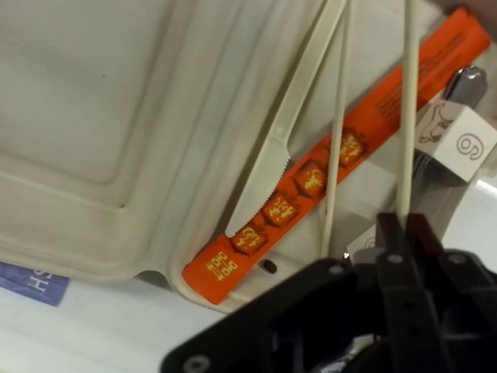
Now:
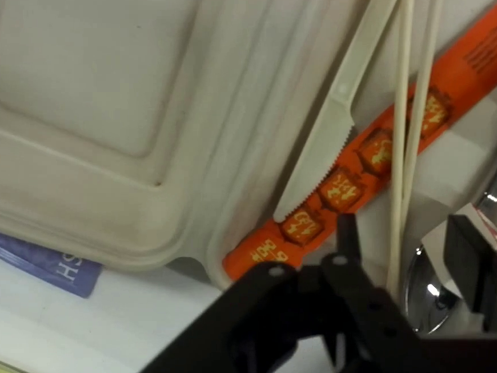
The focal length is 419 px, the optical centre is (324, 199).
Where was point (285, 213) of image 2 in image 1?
[235, 229]
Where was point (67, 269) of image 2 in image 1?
[38, 282]
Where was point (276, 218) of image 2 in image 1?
[228, 233]
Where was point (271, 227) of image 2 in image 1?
[222, 241]
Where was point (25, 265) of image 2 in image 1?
out of view
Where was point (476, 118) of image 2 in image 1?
[387, 151]
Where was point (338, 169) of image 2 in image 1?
[278, 193]
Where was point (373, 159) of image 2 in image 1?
[306, 185]
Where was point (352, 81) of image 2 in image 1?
[287, 124]
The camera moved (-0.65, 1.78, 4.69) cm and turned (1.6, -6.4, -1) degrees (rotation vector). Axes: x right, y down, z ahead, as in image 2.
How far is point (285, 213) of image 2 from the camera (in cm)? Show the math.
Same point in image 1: (235, 229)
Lens distortion: small
With the camera's turn undone = (235, 229) rotated by (-1.6, 6.4, 1) degrees = (282, 239)
Shift in y = 239 - 213 = 26 px
Pixels from centre = 239 - 199 = 40 px
Depth = (focal length * move down - pixels from centre * move ahead) / shift = (419 * 1.78 - 40 * 4.69) / 26 = (745.82 - 187.6) / 26 = 558.22 / 26 = 21.5 cm
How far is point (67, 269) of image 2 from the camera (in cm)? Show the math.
Same point in image 1: (38, 282)
Lens distortion: small
With the camera's turn undone = (38, 282) rotated by (-1.6, 6.4, 1) degrees = (99, 284)
Shift in x = 99 - 67 = 32 px
Pixels from centre = 99 - 324 = -225 px
Depth = (focal length * move right - pixels from centre * move ahead) / shift = (419 * (-0.65) - (-225) * 4.69) / 32 = (-272.35 - (-1055.25)) / 32 = 782.9 / 32 = 24.5 cm
